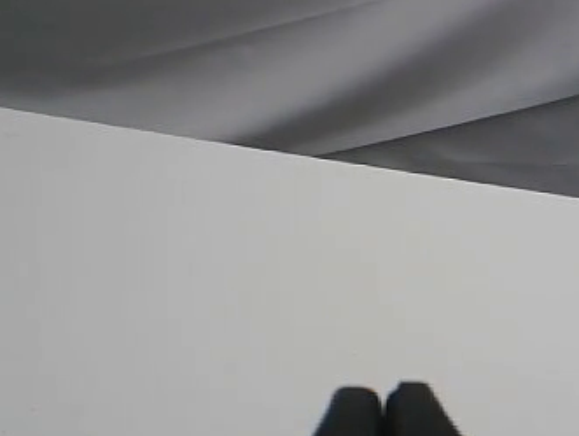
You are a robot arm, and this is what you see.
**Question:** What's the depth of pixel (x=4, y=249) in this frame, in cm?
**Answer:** It's about 58.0 cm away.

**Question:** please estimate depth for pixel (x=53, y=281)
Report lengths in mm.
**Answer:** Depth: 548 mm.

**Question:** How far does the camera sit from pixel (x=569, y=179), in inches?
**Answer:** Approximately 46.2 in.

